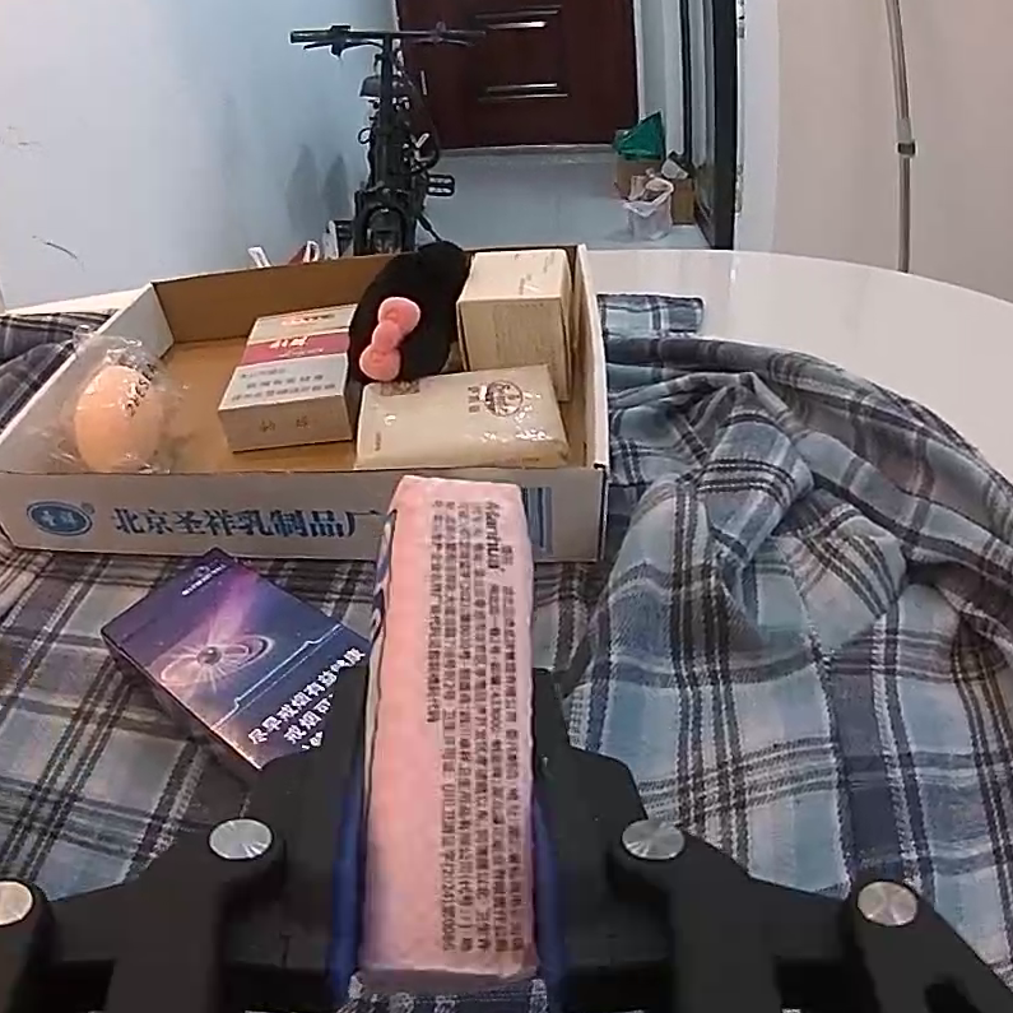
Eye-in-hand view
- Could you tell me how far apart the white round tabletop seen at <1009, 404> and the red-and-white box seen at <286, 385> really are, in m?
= 0.354
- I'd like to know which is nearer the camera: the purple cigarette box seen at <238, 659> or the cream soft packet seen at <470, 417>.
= purple cigarette box
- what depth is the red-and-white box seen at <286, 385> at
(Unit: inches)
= 12.9
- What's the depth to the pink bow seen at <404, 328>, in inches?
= 12.0
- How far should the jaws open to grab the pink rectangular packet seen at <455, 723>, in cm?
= 2.1
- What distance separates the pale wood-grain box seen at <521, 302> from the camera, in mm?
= 305
